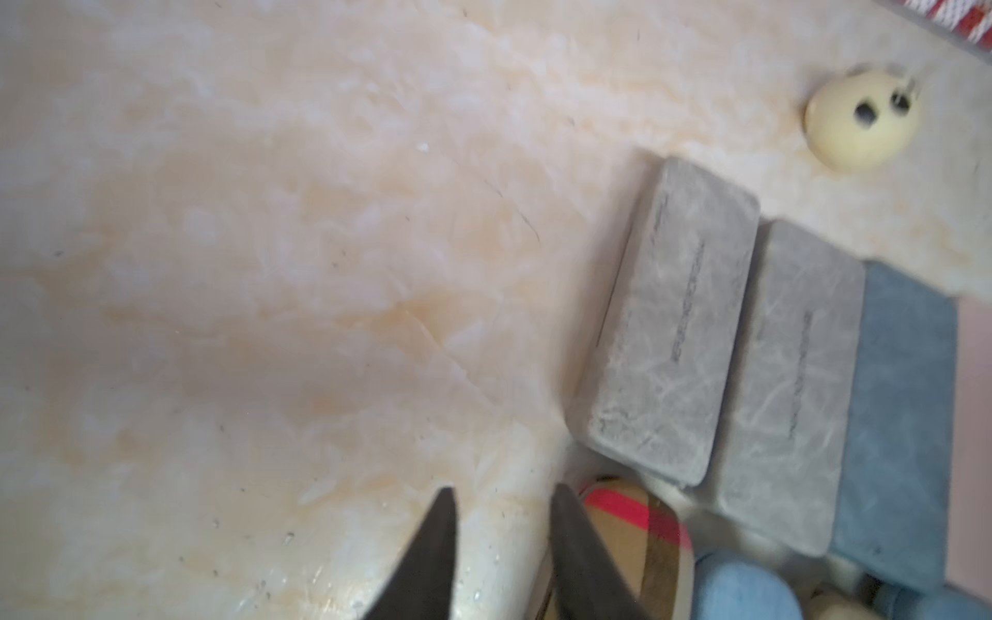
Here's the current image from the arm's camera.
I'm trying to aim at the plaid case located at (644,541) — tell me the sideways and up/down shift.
0.060 meters right, 0.060 meters down.
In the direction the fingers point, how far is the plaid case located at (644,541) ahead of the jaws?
Around 0.026 meters.
